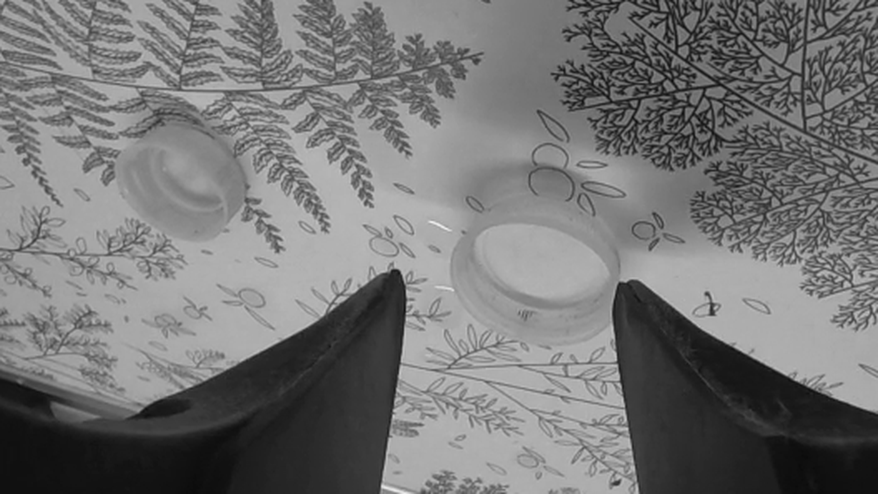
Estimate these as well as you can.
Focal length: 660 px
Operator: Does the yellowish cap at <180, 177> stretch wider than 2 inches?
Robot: no
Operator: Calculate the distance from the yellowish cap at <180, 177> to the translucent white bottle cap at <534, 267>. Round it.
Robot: 4 inches
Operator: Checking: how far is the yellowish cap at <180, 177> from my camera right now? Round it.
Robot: 7 inches
